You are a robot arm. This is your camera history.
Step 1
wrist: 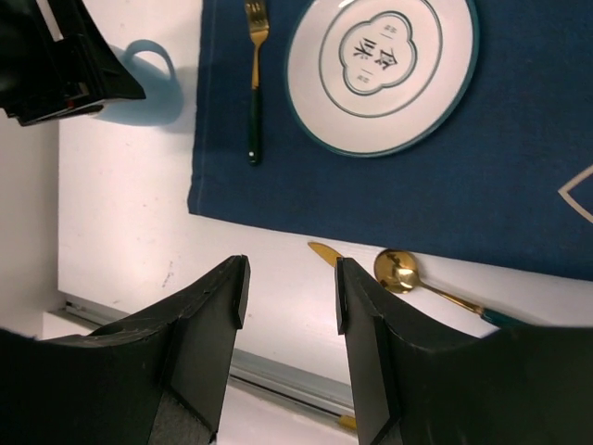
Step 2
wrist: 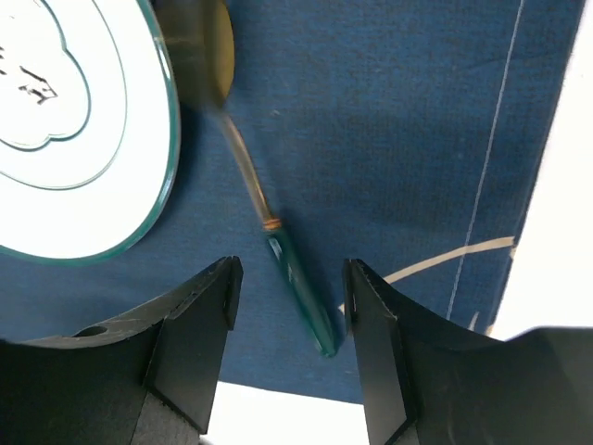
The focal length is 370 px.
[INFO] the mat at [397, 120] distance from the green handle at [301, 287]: 4 inches
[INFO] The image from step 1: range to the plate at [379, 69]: 13 inches
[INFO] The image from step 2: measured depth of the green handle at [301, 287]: 7 inches
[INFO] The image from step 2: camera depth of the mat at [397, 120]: 6 inches
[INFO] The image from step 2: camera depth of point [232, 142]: 7 inches
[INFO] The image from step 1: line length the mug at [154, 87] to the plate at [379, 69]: 10 inches
